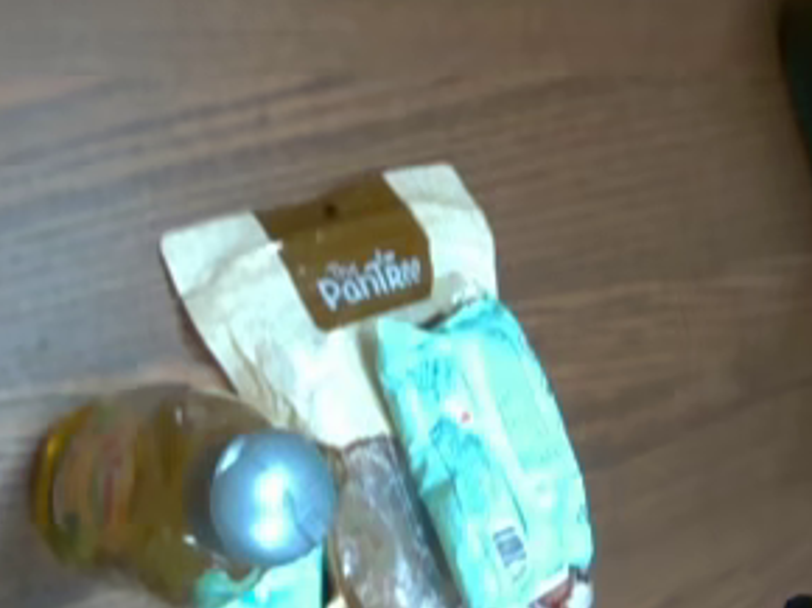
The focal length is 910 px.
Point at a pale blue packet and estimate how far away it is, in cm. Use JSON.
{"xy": [463, 379], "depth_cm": 37.2}
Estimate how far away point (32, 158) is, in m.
0.353
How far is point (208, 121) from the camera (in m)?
0.390
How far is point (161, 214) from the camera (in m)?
0.374
